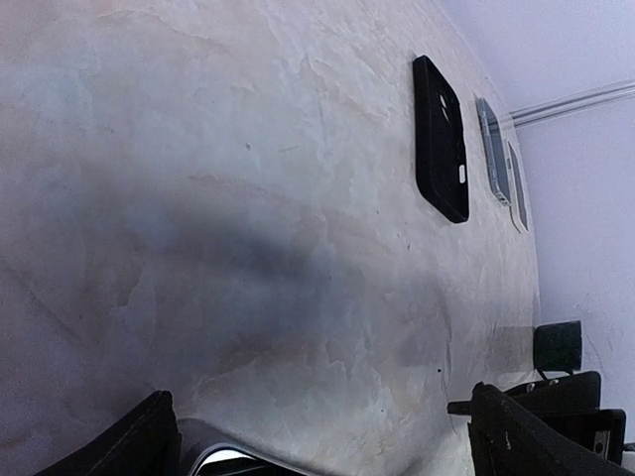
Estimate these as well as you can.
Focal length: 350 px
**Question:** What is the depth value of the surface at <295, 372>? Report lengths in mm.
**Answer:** approx. 138 mm

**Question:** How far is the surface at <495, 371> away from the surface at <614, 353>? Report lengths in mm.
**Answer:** approx. 457 mm

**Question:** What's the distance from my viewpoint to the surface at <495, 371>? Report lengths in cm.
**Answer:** approx. 33.1 cm

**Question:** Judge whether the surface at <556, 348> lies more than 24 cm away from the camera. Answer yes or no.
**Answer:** yes

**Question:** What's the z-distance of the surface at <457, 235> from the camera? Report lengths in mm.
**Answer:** approx. 288 mm

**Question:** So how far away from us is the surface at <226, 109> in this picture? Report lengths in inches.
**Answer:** approx. 5.2 in

